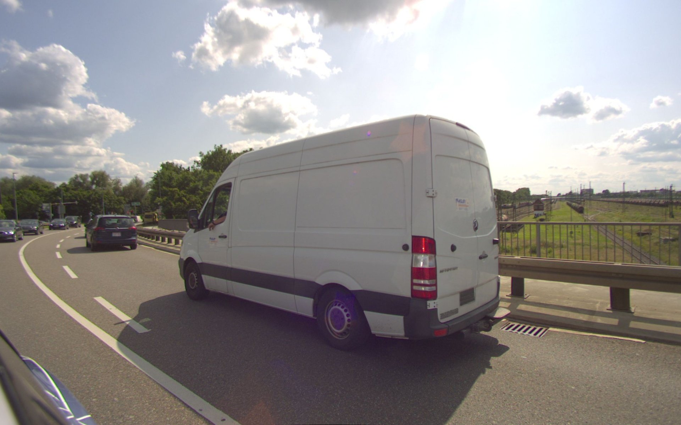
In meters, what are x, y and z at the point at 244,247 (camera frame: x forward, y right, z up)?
(5.18, -1.33, -0.52)

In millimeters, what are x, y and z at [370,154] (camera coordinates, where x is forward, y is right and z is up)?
(3769, 379, 583)

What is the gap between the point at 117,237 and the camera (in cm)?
1569

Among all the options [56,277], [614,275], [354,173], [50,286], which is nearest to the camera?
[354,173]

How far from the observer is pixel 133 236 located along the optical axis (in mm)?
16147

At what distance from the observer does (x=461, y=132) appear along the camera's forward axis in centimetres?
322

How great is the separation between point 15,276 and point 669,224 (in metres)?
15.1

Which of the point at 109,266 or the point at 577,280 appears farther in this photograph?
the point at 109,266

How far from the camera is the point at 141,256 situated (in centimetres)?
1446

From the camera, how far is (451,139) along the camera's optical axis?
3199mm

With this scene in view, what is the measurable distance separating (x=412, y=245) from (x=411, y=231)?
126mm

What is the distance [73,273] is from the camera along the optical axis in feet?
32.4

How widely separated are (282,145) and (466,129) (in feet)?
8.38

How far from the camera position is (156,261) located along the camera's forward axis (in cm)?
1269

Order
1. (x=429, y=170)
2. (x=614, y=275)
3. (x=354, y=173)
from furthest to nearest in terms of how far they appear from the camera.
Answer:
(x=614, y=275) → (x=354, y=173) → (x=429, y=170)

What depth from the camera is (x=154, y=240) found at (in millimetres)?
21657

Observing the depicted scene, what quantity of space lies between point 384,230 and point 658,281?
369cm

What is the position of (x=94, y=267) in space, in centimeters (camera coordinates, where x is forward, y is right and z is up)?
(1118, -760, -172)

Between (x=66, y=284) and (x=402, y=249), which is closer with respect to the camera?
(x=402, y=249)

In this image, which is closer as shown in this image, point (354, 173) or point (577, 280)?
point (354, 173)

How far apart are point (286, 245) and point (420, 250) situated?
1.90 meters

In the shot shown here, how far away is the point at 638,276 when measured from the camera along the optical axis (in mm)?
4577

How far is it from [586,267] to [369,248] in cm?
339
